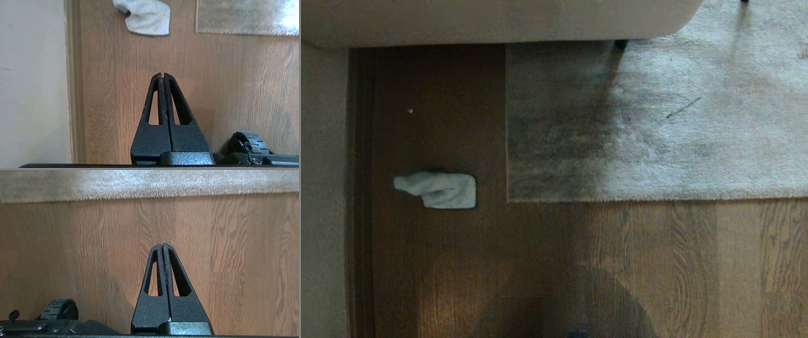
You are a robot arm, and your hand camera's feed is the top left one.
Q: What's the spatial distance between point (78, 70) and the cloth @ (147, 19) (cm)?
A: Approx. 29.3 centimetres
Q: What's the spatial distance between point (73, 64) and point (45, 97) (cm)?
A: Approx. 14.7 centimetres
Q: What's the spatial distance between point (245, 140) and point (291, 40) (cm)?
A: Approx. 39.0 centimetres
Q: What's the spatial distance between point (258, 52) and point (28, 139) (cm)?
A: Approx. 73.7 centimetres
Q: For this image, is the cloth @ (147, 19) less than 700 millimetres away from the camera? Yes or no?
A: Yes
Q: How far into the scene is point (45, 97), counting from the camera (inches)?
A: Approx. 15.4 inches
